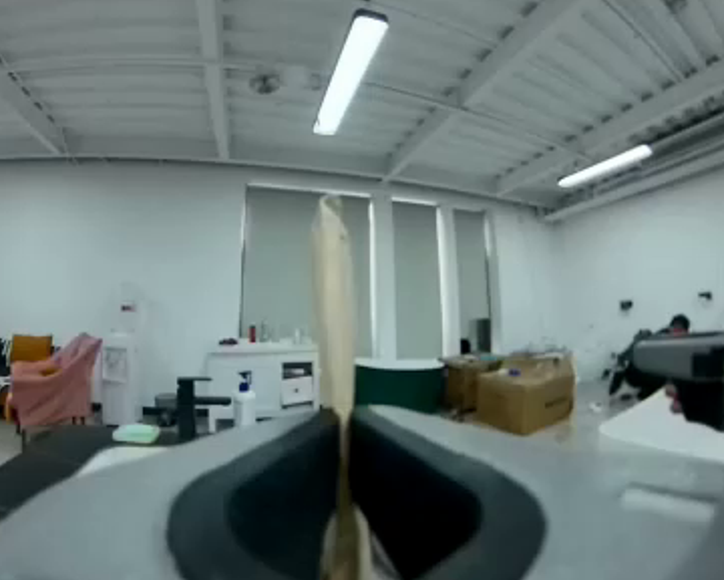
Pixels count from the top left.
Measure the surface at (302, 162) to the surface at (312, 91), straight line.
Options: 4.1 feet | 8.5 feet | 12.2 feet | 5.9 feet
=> 4.1 feet
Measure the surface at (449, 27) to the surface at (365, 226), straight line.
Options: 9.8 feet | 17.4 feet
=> 9.8 feet
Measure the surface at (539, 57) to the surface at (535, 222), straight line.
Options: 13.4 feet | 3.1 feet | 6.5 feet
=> 13.4 feet
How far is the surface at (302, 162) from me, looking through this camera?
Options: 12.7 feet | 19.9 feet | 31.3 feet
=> 12.7 feet
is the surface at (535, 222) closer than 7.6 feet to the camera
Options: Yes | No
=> No
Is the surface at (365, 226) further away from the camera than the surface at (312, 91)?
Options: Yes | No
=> Yes
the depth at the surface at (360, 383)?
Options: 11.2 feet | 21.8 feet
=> 11.2 feet
